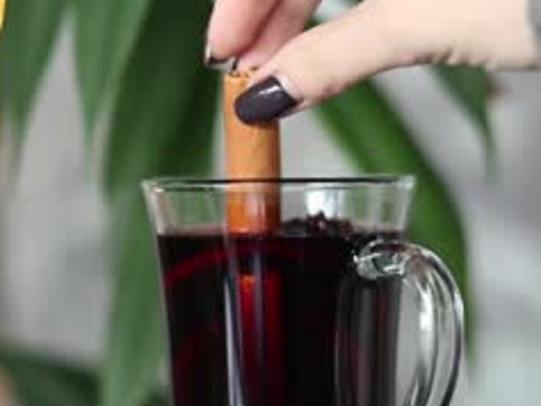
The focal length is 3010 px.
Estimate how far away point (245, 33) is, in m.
0.843
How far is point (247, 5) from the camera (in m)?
0.835
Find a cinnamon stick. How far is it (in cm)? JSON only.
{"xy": [249, 165], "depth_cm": 82.6}
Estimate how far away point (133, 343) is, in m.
1.085
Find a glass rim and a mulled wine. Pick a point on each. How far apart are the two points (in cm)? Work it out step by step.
Glass rim: at (281, 183), depth ≈ 80.9 cm
Mulled wine: at (279, 377), depth ≈ 81.8 cm
Difference in the image plane ≈ 5.3 cm
Depth difference = 81.8 - 80.9 = 0.9 cm
Distance = sqrt(difference in the image plane^2 + depth difference^2) = sqrt(5.3^2 + 0.9^2) = 5.4 cm
